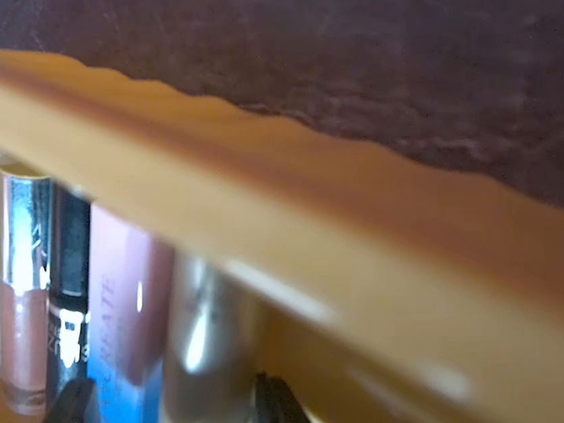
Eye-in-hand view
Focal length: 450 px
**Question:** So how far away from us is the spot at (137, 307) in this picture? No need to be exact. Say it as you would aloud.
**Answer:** Ninety-seven millimetres

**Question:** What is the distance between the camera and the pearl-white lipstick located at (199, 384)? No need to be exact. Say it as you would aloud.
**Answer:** Ninety-five millimetres

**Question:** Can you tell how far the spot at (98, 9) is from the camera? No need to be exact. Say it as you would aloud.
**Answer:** One hundred eleven millimetres

